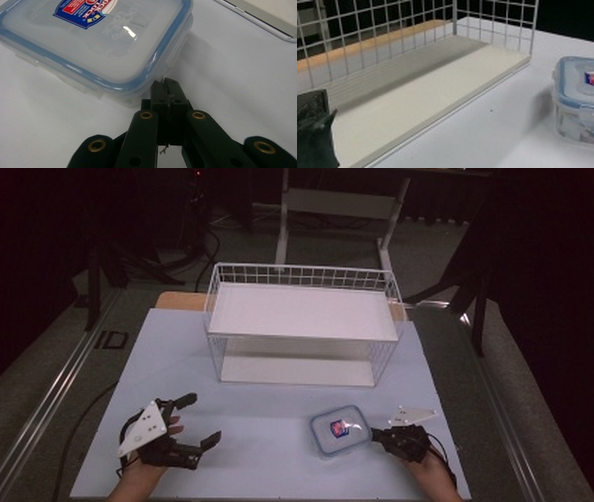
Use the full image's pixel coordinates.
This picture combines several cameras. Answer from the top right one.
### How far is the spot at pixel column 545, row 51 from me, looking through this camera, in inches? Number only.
21.3

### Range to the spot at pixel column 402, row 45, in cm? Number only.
51.6

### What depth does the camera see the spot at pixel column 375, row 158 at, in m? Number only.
0.276

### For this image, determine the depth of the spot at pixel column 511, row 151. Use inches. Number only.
11.6

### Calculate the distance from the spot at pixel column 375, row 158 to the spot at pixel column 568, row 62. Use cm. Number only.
23.5

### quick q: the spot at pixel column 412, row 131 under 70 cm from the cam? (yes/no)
Yes.

